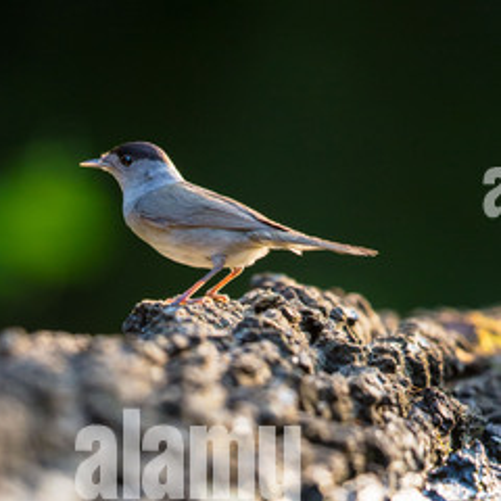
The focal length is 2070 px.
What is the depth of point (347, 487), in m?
0.725
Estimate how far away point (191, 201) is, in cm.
93.3
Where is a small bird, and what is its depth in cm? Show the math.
Location: (197, 220)
Endpoints: (82, 163), (376, 253)
Apparent size = sqrt((376 - 82)^2 + (253 - 163)^2) = 307 px
Physical size: about 13.8 cm
Distance = focal length * physical size / apparent size = 2070 * 13.8 / 307 = 93.0 cm
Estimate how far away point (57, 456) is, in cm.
66.4
